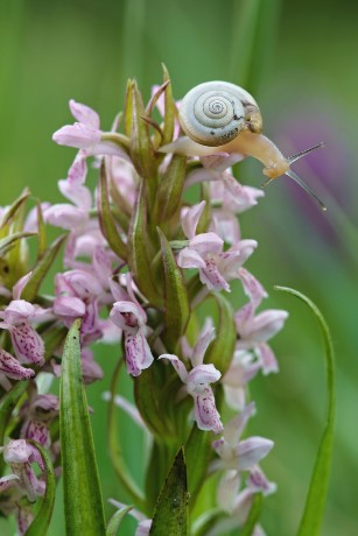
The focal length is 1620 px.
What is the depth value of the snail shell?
about 25.4 cm
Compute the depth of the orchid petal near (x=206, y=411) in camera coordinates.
about 25.4 cm
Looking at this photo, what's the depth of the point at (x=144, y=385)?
about 26.2 cm
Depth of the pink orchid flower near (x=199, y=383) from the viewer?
about 25.7 cm
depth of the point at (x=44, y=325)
about 26.5 cm
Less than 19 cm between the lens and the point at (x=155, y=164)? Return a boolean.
false
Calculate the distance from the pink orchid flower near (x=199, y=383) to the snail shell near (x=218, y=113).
about 4.3 cm
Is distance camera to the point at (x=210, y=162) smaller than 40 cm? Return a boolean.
true
